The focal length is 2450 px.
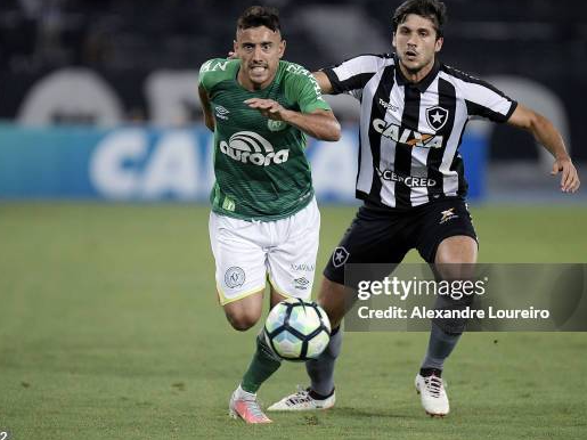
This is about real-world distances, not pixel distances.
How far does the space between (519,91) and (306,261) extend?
33.5m

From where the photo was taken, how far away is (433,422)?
1353cm

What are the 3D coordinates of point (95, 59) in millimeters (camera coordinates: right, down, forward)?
(-3881, -3134, 47889)

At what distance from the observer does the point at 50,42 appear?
160 ft

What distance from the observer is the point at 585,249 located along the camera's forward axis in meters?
29.5

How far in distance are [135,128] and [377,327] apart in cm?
2096

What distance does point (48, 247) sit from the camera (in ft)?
99.0

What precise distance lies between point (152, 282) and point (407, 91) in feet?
37.1

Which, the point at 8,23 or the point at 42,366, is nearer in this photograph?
the point at 42,366

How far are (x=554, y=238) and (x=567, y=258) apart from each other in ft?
12.9

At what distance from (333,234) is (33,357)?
15044 mm

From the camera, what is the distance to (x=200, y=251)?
99.5ft

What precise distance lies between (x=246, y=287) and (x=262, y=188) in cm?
61

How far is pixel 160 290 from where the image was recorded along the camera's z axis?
24540mm

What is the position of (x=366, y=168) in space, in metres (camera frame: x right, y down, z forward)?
(0.44, -0.31, 14.80)

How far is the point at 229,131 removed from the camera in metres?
14.0

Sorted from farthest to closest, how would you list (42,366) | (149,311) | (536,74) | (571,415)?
(536,74), (149,311), (42,366), (571,415)

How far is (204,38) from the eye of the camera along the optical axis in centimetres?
4959

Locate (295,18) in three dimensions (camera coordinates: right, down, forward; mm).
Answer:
(49, -4355, 53002)

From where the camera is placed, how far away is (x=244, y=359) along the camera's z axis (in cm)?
1800

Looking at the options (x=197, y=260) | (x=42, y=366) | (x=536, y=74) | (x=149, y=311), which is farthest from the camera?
(x=536, y=74)

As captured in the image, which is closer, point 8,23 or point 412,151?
point 412,151

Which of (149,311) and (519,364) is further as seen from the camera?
(149,311)
